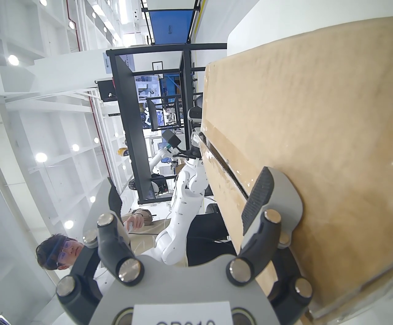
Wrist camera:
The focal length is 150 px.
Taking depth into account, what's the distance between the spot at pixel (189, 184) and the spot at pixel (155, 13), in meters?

That's roughly 3.659m.

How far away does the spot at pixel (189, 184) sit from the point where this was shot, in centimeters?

About 51.2cm from the camera.

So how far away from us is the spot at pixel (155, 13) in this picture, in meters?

Estimated at 2.644m.

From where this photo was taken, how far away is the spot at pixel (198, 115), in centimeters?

About 49.2cm.

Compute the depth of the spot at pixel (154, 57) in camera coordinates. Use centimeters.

352.4cm from the camera.

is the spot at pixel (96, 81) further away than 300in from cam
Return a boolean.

false

